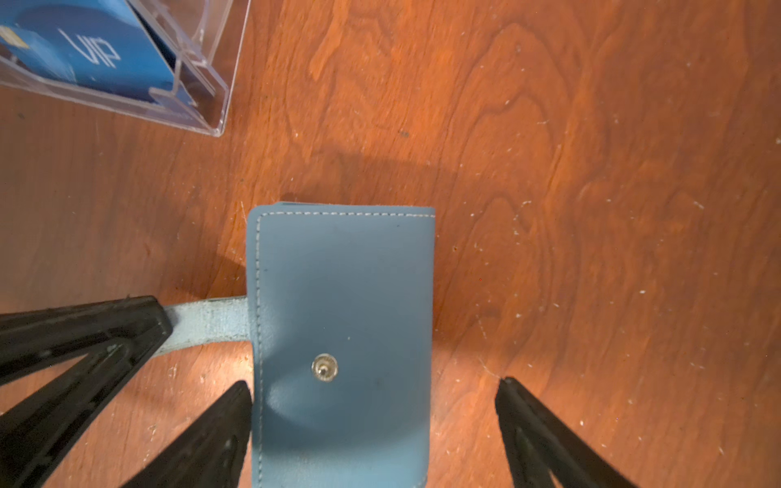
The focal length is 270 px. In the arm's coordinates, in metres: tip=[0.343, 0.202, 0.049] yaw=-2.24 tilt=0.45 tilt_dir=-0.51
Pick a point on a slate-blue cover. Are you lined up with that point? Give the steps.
Slate-blue cover: at (342, 275)
Spot straight below the gripper: (378, 345)
Error right in the image ≈ -0.007 m
Error up in the image ≈ 0.040 m
Image right, in the arm's axes = (cos(yaw), sin(yaw)) = (cos(-2.24), sin(-2.24)) = (-0.620, -0.784)
Image up, in the arm's axes = (-sin(yaw), cos(yaw)) = (0.784, -0.620)
Move = error right × image right + error up × image up = -0.007 × (-0.620, -0.784) + 0.040 × (0.784, -0.620) = (0.036, -0.019) m
New position = tip + move = (0.343, 0.202) + (0.036, -0.019) = (0.379, 0.183) m
Distance to move = √(0.036² + (-0.019)²) = 0.041 m
Lined up (within 0.02 m)? 0.041 ≥ 0.02, so no
